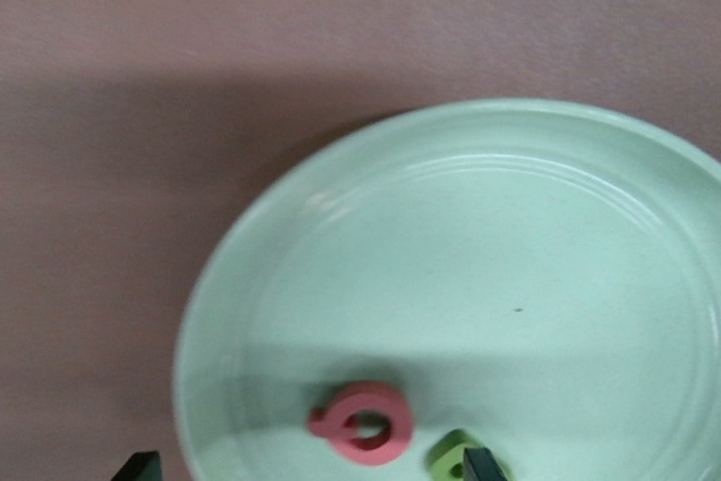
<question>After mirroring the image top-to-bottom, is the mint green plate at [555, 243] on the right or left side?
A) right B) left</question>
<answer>A</answer>
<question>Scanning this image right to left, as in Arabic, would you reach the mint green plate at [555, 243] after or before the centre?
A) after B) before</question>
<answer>B</answer>
